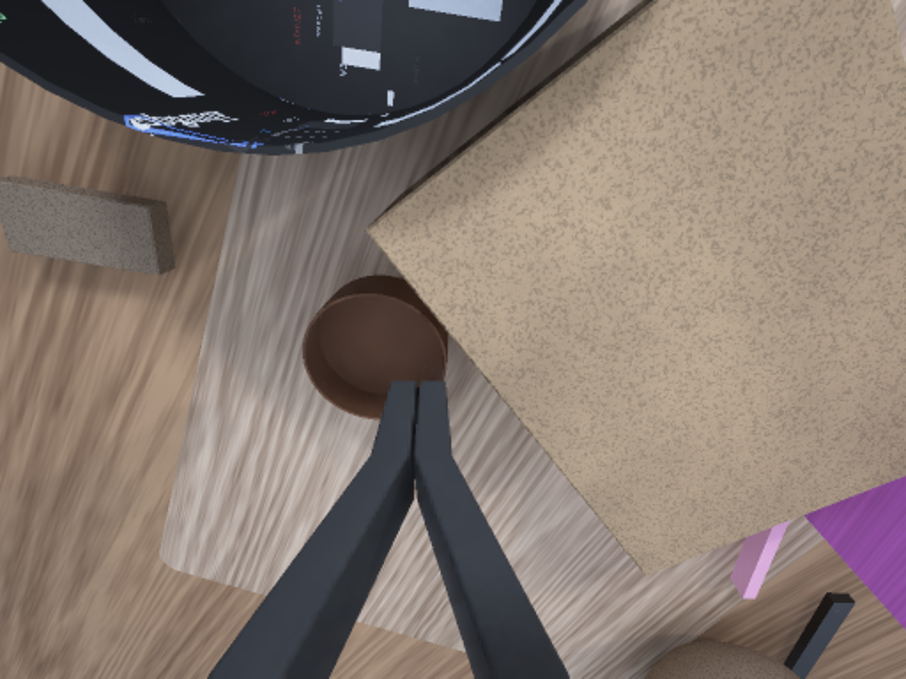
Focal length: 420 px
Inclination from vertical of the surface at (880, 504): 0 deg
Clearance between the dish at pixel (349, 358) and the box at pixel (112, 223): 0.070 meters
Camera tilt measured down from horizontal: 63 deg
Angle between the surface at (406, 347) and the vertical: 90 deg
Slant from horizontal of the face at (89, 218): 0 deg
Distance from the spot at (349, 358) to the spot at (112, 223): 0.114 meters
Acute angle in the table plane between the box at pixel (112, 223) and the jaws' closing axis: 9 deg
